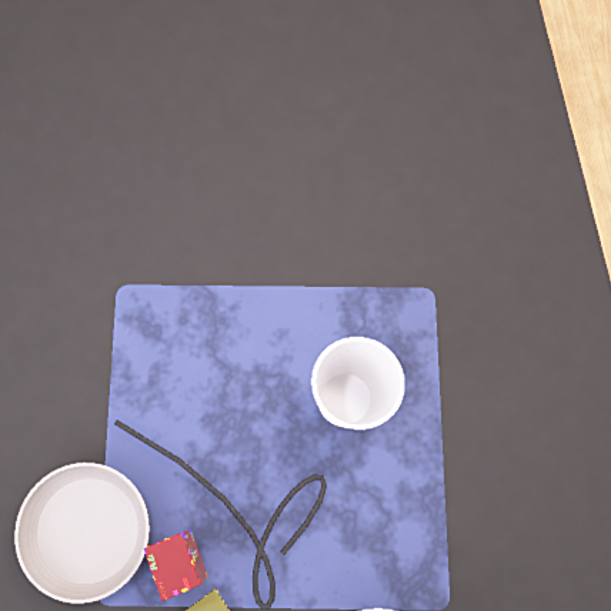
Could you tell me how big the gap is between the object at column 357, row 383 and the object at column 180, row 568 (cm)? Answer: ~15 cm
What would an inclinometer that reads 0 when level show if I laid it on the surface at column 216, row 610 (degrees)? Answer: ~1°
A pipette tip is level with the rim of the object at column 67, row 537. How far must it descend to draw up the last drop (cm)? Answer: ~2 cm
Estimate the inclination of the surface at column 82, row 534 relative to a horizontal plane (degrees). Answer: ~0°
